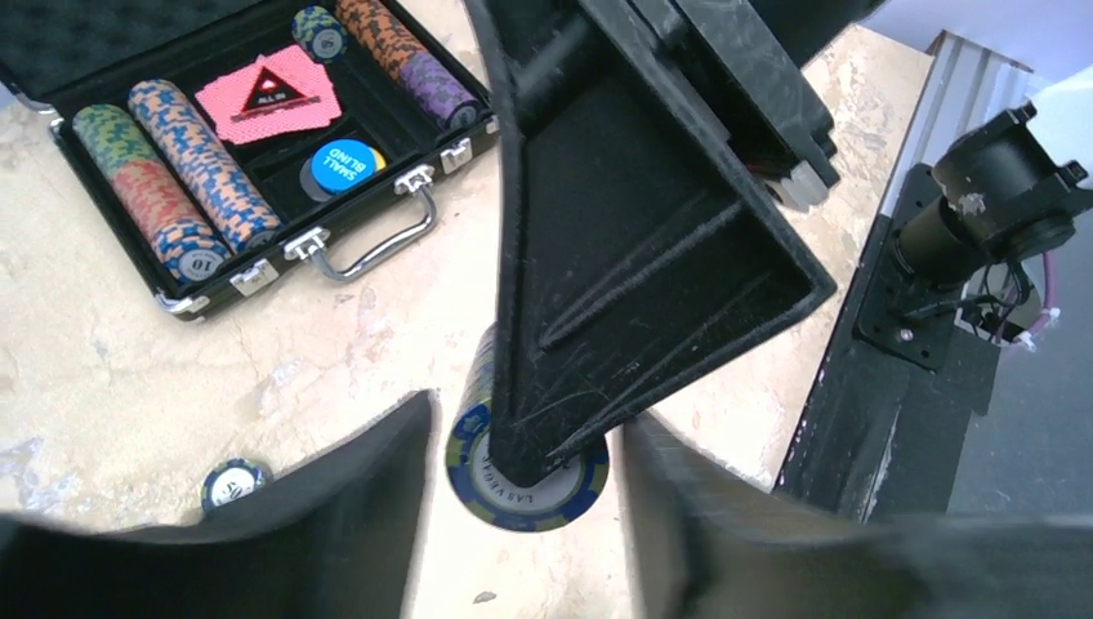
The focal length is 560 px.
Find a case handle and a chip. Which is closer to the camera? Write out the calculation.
Case handle: pixel (306, 248), depth ≈ 40.5 cm
Chip: pixel (240, 476), depth ≈ 8.8 cm
Compare the depths: 8.8 < 40.5
Closer to the camera: chip
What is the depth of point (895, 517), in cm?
7.0
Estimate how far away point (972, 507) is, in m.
0.389
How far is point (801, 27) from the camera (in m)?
0.118
